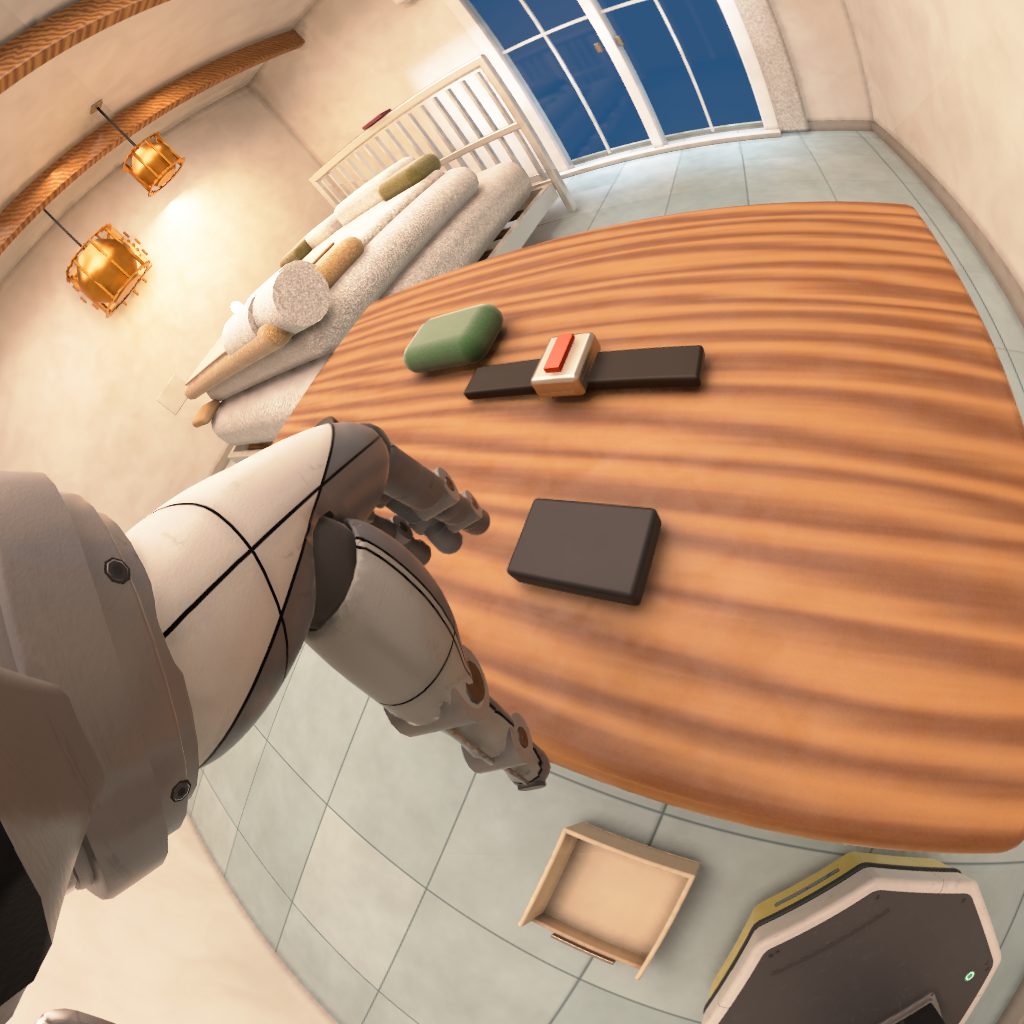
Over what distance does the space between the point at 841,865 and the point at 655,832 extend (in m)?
0.426

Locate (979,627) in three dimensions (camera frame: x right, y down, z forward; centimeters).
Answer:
(27.5, 6.8, 14.4)

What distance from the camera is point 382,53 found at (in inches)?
89.80

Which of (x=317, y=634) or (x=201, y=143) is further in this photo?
(x=201, y=143)

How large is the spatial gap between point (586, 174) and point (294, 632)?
4.171 meters

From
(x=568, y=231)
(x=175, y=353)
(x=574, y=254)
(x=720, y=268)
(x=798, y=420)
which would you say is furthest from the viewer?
(x=175, y=353)

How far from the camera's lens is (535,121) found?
2.713m

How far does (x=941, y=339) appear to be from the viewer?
0.226m

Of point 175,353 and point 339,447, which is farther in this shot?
point 175,353

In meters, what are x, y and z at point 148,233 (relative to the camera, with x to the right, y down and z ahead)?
(-3.313, -2.538, 2.415)

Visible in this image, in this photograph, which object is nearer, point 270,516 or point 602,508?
point 270,516

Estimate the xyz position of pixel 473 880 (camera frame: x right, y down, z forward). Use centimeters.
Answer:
(-10.1, 97.0, 86.3)

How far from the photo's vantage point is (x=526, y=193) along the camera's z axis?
2.280 m

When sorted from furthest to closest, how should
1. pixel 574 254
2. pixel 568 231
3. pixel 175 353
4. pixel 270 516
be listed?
1. pixel 175 353
2. pixel 568 231
3. pixel 574 254
4. pixel 270 516

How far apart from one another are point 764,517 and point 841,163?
312.9cm

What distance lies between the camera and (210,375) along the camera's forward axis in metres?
1.796

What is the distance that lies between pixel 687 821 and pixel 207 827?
2208 mm

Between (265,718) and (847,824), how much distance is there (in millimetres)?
2029

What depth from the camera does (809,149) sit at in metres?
1.745

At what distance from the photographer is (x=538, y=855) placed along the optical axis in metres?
0.840

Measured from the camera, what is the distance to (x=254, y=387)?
2.012 m

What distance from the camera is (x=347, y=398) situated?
68.1cm

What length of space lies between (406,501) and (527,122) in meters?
3.097
